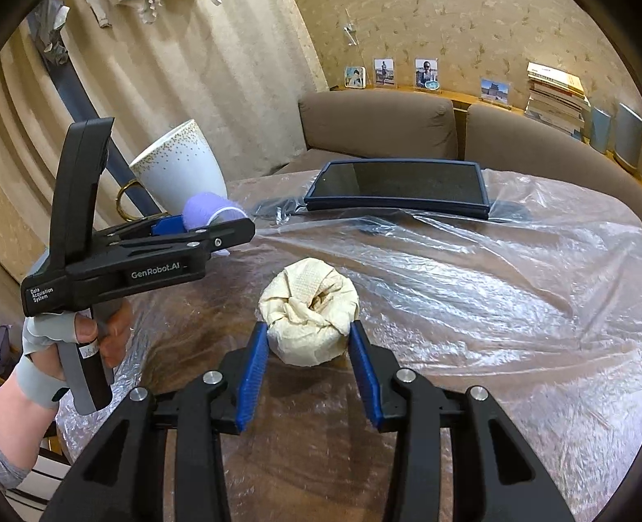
more distant: the crumpled cream paper ball seen at (309, 311) or pixel (362, 306) = pixel (362, 306)
pixel (303, 112) distance from lens (cm) = 132.8
camera-nearest of pixel (319, 77) and pixel (394, 393) = pixel (394, 393)
pixel (154, 355) depth (from camera) (cm) = 17.5
distance camera to pixel (411, 167) (cm) = 20.8
